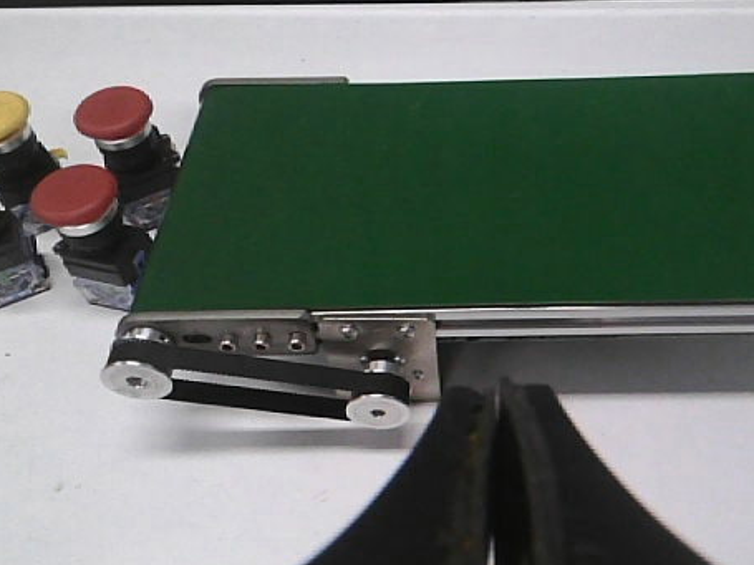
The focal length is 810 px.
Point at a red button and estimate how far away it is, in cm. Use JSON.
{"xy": [115, 115], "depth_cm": 41.5}
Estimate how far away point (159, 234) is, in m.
0.371
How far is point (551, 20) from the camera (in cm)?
59.1
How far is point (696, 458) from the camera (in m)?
0.374
